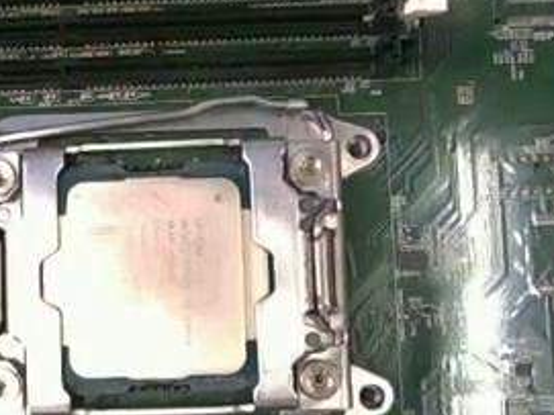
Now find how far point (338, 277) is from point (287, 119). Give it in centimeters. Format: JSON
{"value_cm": 4}

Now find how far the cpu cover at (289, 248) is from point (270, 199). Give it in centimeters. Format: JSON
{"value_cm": 1}

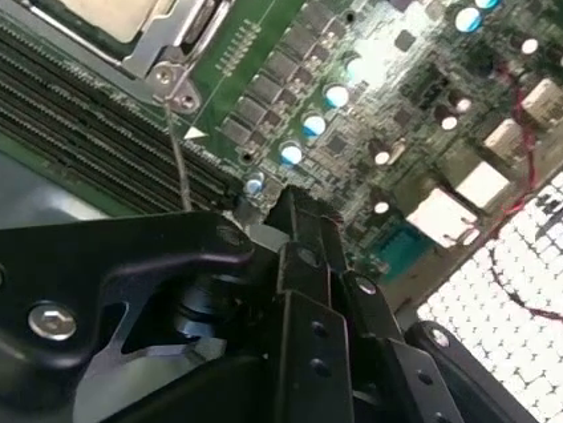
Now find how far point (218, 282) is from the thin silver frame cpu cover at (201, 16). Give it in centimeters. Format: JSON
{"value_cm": 12}

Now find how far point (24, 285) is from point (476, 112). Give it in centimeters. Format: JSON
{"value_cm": 19}

